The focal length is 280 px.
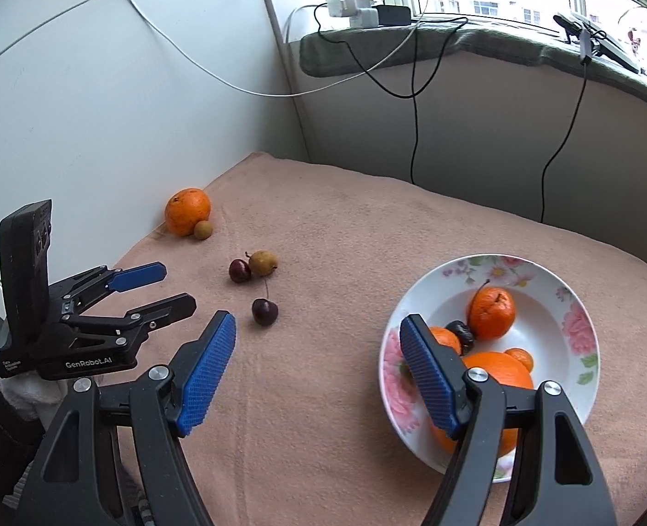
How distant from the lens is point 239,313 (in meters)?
0.268

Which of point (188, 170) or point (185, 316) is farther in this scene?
point (188, 170)

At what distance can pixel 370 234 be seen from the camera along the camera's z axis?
0.991 ft

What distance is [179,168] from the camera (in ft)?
1.274

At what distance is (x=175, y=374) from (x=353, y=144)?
0.526 m

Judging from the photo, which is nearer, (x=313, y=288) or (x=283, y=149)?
(x=313, y=288)

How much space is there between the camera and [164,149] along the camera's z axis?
35.4 centimetres

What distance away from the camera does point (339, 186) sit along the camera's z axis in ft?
1.214

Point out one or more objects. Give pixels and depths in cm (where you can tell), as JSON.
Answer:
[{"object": "white flowered plate", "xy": [577, 321]}, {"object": "dark cherry", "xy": [462, 332], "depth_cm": 18.4}]

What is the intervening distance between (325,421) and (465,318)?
0.136m

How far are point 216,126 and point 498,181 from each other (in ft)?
1.559

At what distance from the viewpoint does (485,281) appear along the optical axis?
0.691ft

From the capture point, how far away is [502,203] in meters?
0.396

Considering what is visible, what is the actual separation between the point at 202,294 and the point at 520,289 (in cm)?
31.6

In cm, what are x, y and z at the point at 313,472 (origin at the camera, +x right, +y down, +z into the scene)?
(-0.6, 14.8, 15.9)

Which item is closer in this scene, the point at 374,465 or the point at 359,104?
the point at 374,465

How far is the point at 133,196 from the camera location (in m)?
0.340

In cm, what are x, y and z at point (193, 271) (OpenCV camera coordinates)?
(-16.0, 1.2, 32.2)
